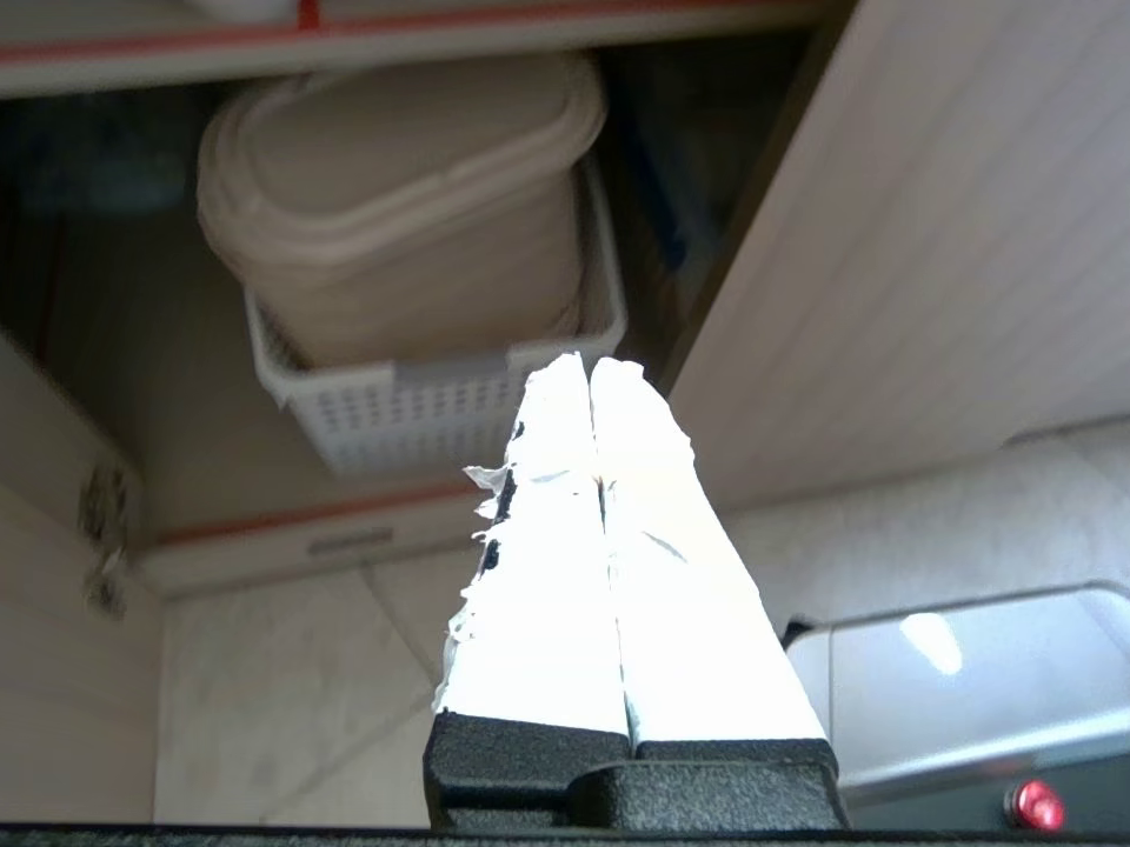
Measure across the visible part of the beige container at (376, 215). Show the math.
Physical size ≈ 23.4 cm
Opposite edges: (205, 231), (575, 197)
Size in pixels = √((575 − 205)² + (231 − 197)²) = 372 px
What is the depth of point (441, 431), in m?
0.640
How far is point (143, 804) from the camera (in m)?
0.595
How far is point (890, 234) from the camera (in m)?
0.370
